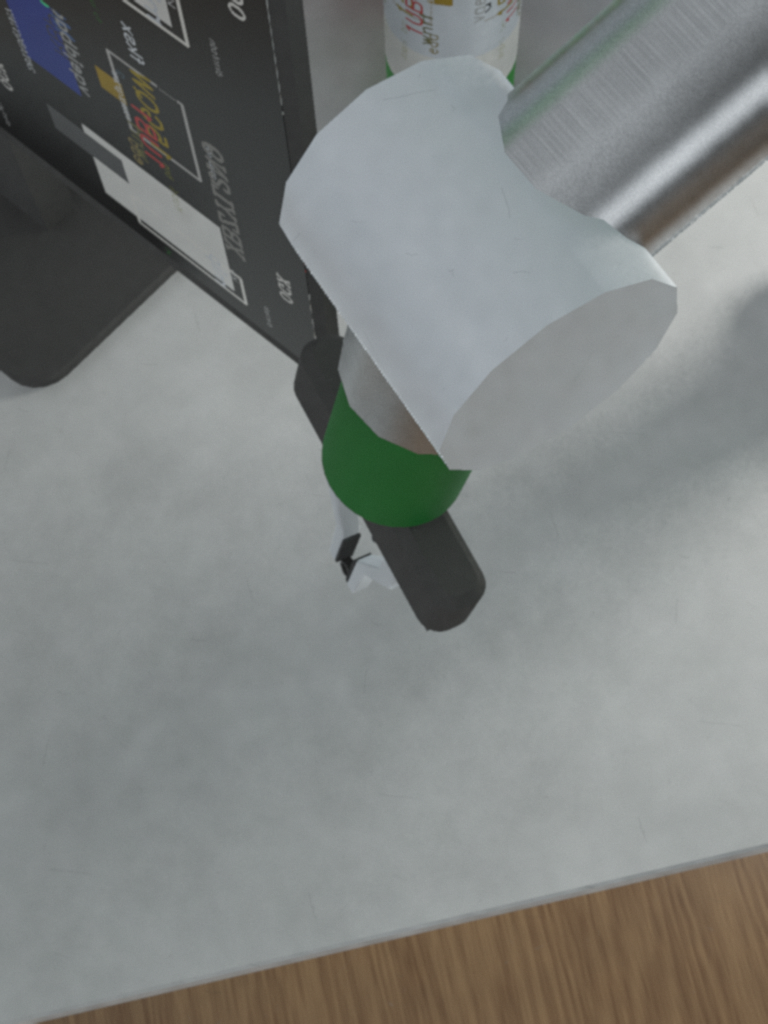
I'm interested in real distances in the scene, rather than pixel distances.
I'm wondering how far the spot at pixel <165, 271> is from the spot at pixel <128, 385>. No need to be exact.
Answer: 8 centimetres
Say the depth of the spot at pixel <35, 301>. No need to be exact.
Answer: 91 centimetres
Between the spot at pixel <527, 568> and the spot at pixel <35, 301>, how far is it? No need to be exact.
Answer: 36 centimetres
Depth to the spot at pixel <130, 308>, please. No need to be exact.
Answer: 91 centimetres
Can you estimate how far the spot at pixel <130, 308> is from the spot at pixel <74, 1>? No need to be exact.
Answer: 33 centimetres
